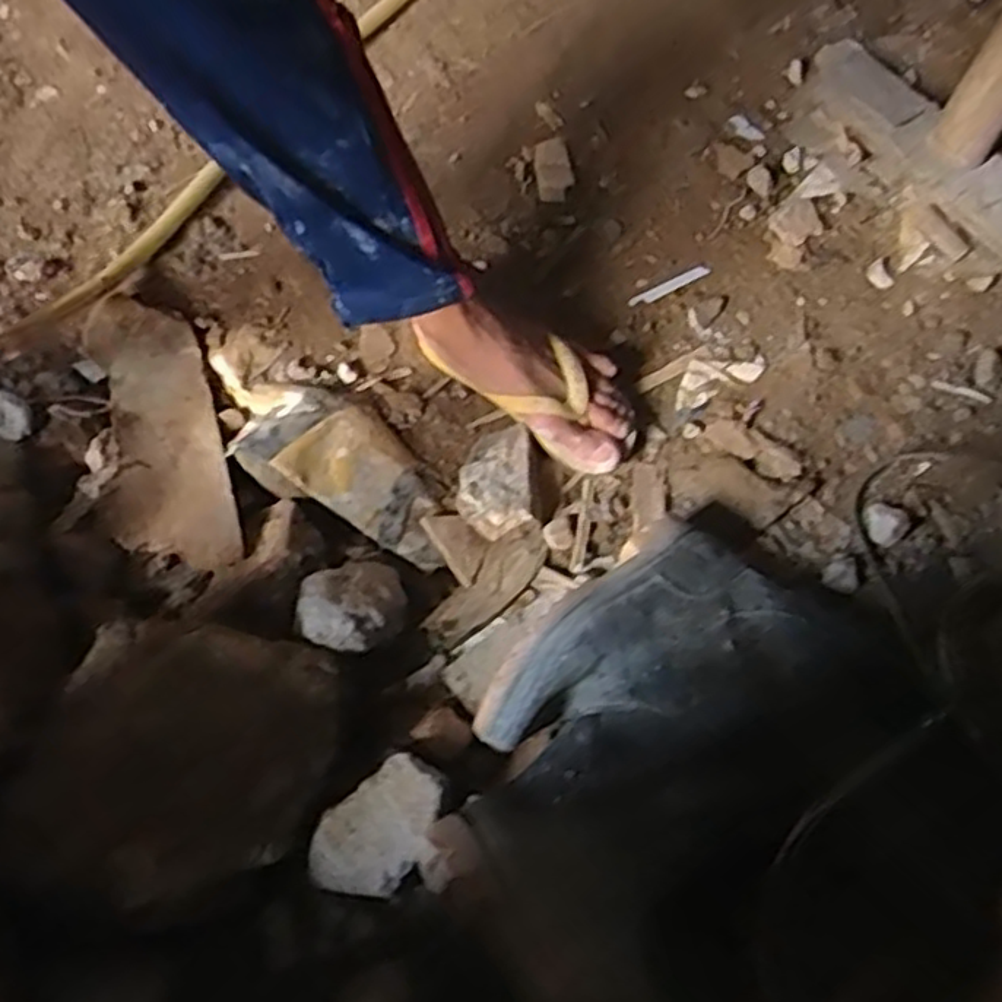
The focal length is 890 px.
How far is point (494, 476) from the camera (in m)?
0.78
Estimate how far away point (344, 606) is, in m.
0.70
